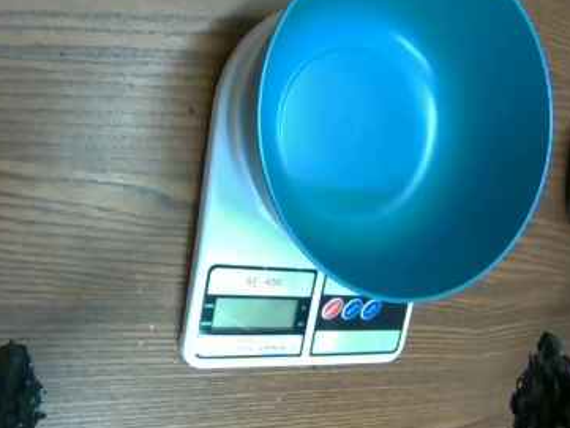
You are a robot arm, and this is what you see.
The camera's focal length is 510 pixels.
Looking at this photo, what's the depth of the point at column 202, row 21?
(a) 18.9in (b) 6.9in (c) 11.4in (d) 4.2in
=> (c)
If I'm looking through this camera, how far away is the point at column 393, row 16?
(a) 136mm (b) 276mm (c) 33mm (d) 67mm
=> (b)
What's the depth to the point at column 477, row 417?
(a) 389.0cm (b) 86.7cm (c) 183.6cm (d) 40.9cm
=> (d)
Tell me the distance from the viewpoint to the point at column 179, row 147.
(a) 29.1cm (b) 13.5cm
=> (a)
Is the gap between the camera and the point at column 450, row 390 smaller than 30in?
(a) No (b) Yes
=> (b)
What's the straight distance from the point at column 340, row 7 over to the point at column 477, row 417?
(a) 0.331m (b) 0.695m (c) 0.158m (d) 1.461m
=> (a)
